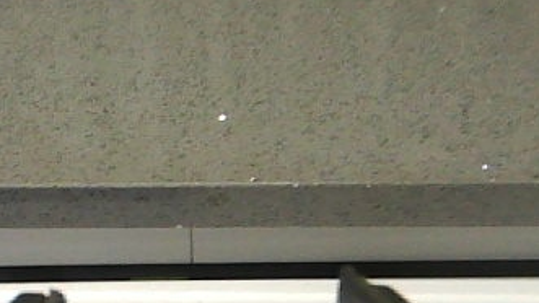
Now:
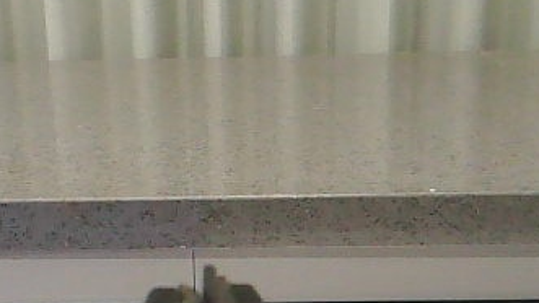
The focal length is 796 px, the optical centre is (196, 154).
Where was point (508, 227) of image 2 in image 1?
[513, 211]
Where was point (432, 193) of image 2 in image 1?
[439, 181]
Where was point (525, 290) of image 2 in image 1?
[521, 259]
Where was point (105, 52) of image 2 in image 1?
out of view
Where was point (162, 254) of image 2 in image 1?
[158, 230]
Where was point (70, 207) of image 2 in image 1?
[62, 193]
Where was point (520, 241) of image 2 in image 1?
[523, 223]
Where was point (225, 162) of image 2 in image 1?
[223, 113]
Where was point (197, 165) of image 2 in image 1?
[193, 117]
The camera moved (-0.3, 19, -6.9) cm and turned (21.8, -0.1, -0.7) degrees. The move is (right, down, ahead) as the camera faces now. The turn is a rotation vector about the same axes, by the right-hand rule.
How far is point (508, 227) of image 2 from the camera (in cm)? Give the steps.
In image 1: (513, 211)
Lens distortion: small
Without the rotation = (513, 211) rotated by (-21.8, 0.1, 0.7) degrees = (547, 545)
Disparity in y = 545 - 227 = 318 px
Pixels from centre = 545 - 154 = 391 px
Depth = (focal length · move down - pixels from centre · move ahead) / disparity = (796 · 19 - 391 · (-6.9)) / 318 = (15124 - (-2697.9)) / 318 = 17821.9 / 318 = 56.0 cm
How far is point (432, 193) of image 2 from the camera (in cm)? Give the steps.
In image 1: (439, 181)
Lens distortion: small
Without the rotation = (439, 181) rotated by (-21.8, 0.1, 0.7) degrees = (461, 508)
Disparity in y = 508 - 193 = 315 px
Pixels from centre = 508 - 154 = 354 px
Depth = (focal length · move down - pixels from centre · move ahead) / disparity = (796 · 19 - 354 · (-6.9)) / 315 = (15124 - (-2442.6)) / 315 = 17566.6 / 315 = 55.8 cm
